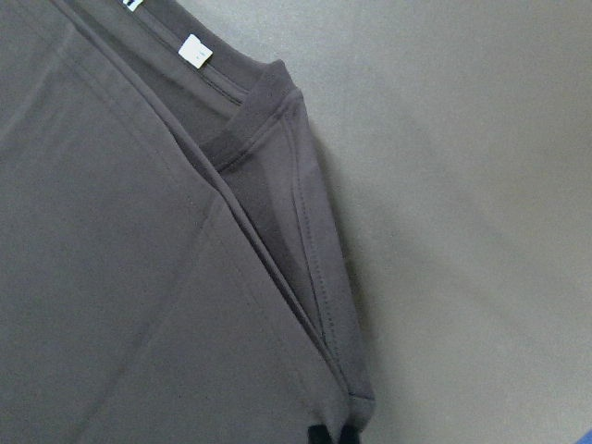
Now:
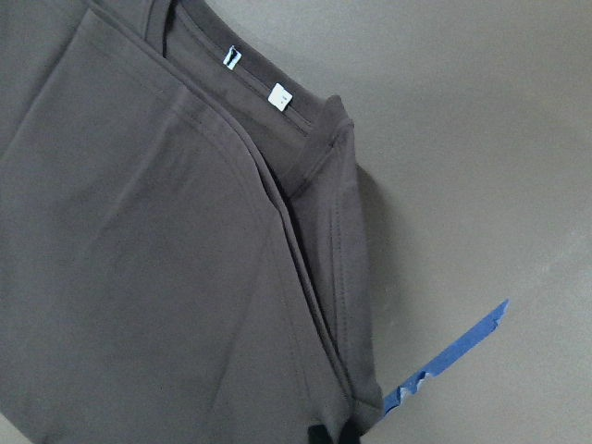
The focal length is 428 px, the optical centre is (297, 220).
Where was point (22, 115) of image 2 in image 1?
out of view
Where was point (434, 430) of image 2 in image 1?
out of view
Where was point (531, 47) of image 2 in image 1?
out of view
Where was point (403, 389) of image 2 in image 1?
out of view
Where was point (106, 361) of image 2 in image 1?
out of view
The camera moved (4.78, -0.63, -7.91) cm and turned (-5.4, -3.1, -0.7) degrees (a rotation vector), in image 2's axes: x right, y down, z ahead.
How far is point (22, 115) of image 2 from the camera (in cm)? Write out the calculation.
Same point in image 1: out of view, so can't triangulate
Depth by eye ≈ 33.7 cm
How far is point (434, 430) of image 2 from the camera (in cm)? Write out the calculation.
Same point in image 1: out of view, so can't triangulate
Depth by eye ≈ 28.6 cm
